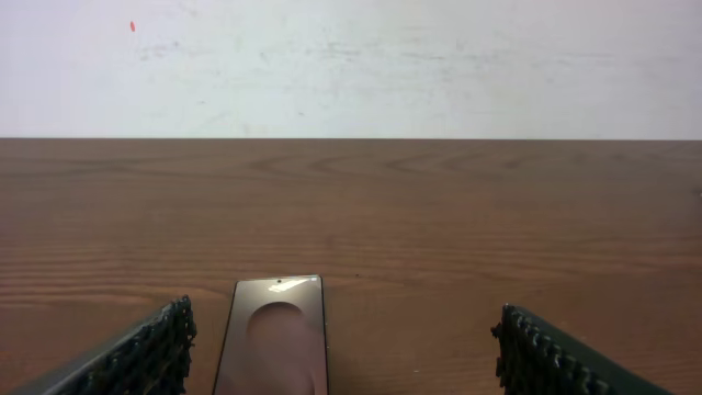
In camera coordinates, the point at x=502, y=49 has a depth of 60cm.
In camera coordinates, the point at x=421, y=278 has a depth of 35cm.
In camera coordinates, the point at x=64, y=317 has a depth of 28cm.
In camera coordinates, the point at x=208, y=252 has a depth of 36cm.
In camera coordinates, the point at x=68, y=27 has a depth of 49cm.
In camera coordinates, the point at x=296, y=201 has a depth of 45cm.
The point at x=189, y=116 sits 57cm from the camera.
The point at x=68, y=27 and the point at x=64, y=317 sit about 42cm from each other.
